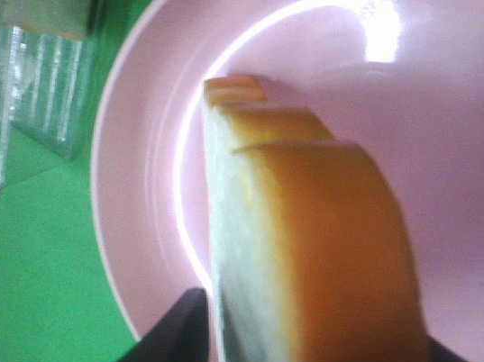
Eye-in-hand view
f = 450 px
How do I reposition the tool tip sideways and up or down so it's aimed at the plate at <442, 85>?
Roughly 5.7 cm right and 5.4 cm up.
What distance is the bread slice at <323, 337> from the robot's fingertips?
About 6.3 cm from the bread slice at <323, 337>.
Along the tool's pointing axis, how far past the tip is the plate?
4.6 cm more.
